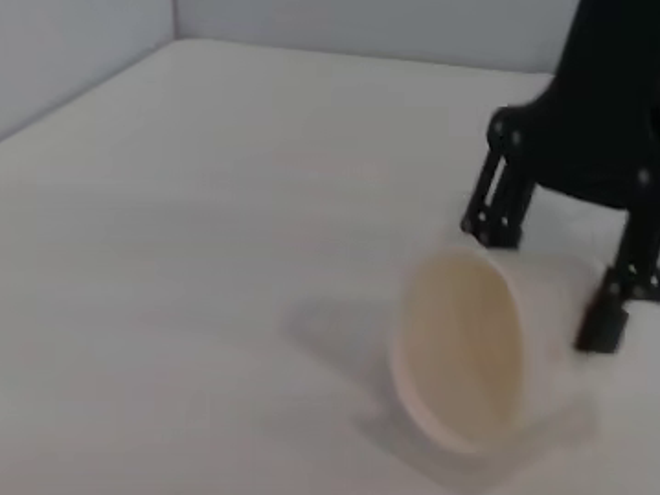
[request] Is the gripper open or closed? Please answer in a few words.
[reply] The gripper is open.
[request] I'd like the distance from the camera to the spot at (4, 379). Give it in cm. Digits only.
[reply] 47.9
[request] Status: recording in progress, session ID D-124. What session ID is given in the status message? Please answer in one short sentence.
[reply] The session ID is D-124.
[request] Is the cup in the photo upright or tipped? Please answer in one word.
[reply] Tipped
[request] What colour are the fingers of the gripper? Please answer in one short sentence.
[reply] The fingers of the gripper are black.
